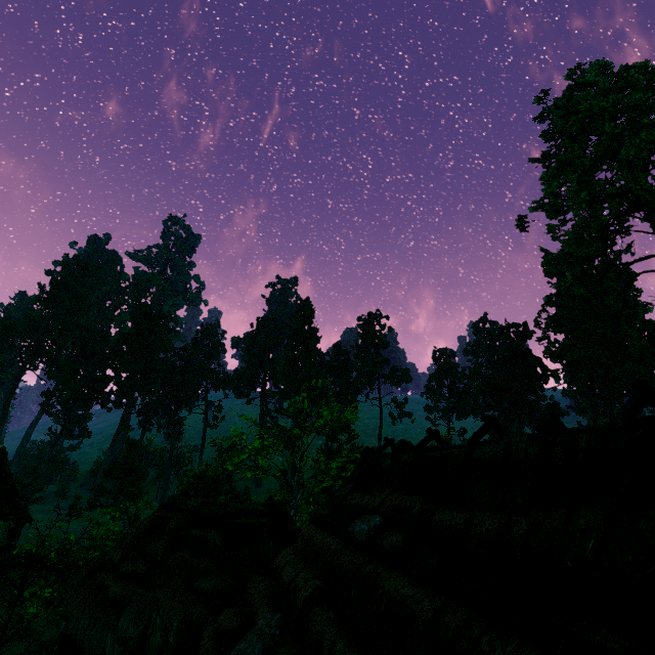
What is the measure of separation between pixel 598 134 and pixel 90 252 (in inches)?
3527

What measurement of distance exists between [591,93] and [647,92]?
952 centimetres

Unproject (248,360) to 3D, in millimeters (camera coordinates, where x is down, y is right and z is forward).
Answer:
(5783, -13790, 56938)

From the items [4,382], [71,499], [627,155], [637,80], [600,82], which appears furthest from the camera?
[4,382]

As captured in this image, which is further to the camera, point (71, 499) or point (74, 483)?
point (74, 483)

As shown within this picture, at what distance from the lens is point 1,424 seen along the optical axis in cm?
4375

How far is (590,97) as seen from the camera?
37062mm

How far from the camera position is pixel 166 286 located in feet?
214

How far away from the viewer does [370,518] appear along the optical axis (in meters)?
5.64

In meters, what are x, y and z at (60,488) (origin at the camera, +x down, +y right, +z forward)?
(21.67, -35.84, 44.03)

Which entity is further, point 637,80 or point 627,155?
point 637,80

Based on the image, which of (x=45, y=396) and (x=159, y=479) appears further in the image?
(x=159, y=479)

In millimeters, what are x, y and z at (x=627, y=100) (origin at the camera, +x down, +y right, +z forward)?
(-23296, 30869, 33656)

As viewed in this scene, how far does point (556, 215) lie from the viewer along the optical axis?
38.0 meters

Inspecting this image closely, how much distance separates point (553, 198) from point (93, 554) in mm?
58146

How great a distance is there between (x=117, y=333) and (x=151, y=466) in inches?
1179

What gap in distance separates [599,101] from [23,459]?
10294cm

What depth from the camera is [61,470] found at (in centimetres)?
5225

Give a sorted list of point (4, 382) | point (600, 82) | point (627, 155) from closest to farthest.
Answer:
point (627, 155)
point (600, 82)
point (4, 382)

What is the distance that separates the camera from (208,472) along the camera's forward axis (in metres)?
31.4

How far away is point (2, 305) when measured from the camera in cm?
6900

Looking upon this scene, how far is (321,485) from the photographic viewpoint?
869 inches

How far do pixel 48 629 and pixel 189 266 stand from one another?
238ft
